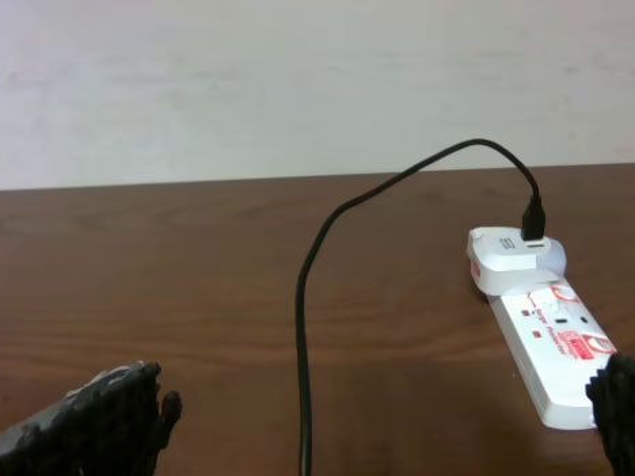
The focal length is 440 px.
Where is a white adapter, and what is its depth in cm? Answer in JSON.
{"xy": [559, 345], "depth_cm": 29.7}
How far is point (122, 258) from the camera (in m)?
0.457
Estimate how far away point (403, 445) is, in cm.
26.5
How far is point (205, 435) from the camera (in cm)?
27.5
